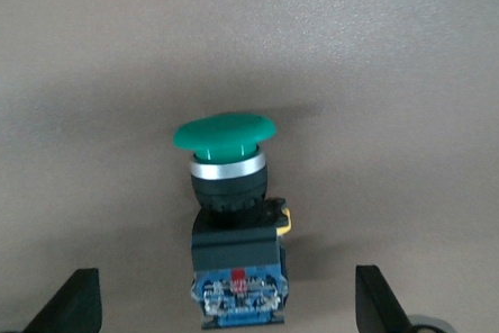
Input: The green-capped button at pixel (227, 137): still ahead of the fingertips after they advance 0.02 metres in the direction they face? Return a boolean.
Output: false
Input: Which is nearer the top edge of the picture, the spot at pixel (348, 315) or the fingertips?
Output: the fingertips
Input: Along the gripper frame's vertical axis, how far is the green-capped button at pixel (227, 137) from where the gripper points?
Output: up: 0.051 metres
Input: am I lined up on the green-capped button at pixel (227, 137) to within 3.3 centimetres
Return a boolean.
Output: false
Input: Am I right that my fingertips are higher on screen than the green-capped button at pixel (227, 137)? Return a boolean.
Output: false
